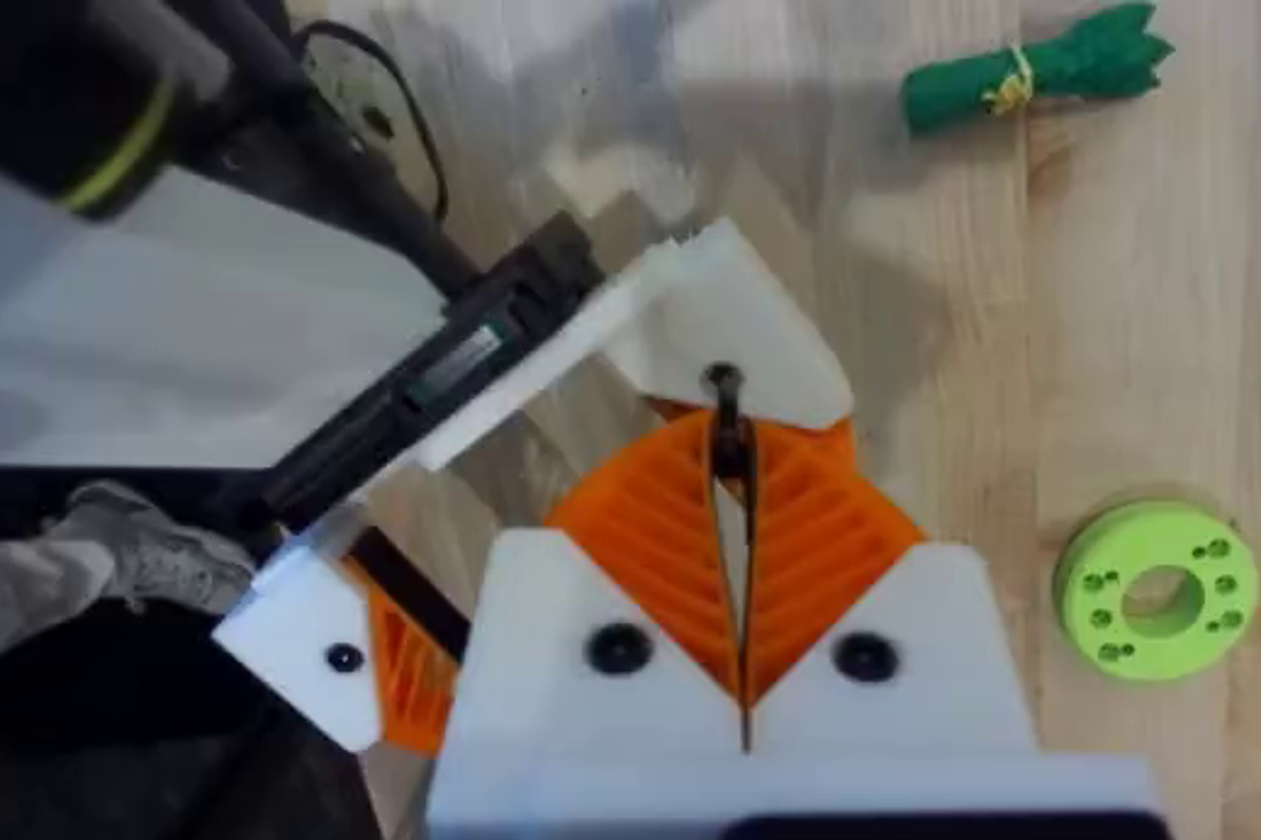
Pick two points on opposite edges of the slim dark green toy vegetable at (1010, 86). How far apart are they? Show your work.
True size: about 9.8 cm
Opposite edges: (907, 119), (1163, 39)
Apparent size = sqrt((1163 - 907)^2 + (119 - 39)^2) = 268 px
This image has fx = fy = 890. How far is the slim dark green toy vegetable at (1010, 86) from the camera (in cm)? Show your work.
Distance = focal length * true size / apparent size = 890 * 9.8 / 268 = 32.5 cm
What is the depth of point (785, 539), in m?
0.167
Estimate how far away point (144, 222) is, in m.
0.127
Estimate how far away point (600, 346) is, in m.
0.203
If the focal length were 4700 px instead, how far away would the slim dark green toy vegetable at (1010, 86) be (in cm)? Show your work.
Distance = focal length * true size / apparent size = 4700 * 9.8 / 268 = 171.9 cm
